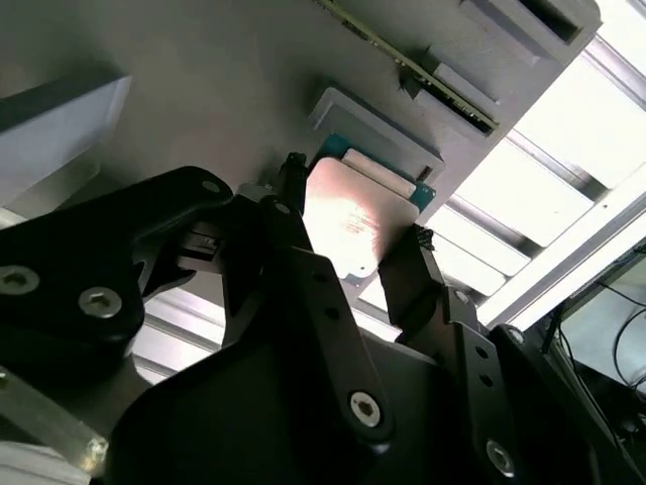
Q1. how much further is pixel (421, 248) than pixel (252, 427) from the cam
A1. It's 0.078 m farther away.

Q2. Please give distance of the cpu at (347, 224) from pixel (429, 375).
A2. About 0.072 m.

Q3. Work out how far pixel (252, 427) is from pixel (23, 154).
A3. They're about 0.108 m apart.

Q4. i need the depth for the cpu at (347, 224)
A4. Looks like 0.147 m.

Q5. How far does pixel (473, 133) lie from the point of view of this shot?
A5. About 0.144 m from the camera.

